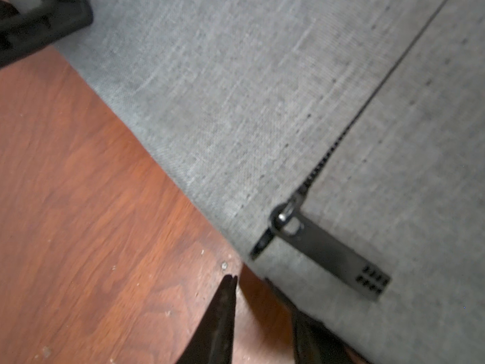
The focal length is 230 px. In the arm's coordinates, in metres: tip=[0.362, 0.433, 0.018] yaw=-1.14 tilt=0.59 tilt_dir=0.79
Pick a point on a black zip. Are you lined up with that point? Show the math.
Black zip: pixel (391, 71)
Spot straight below the gripper: (271, 286)
Error right in the image ≈ 0.043 m
Error up in the image ≈ 0.075 m
Image right, in the arm's axes = (cos(yaw), sin(yaw)) = (cos(-1.14), sin(-1.14)) = (0.418, -0.909)
Image up, in the arm's axes = (-sin(yaw), cos(yaw)) = (0.909, 0.418)
Move = error right × image right + error up × image up = 0.043 × (0.418, -0.909) + 0.075 × (0.909, 0.418) = (0.086, -0.008) m
Target = tip + move = (0.362, 0.433) + (0.086, -0.008) = (0.448, 0.425) m
Distance to move = √(0.086² + (-0.008)²) = 0.086 m
Lined up (within 0.02 m)? 0.086 ≥ 0.02, so no
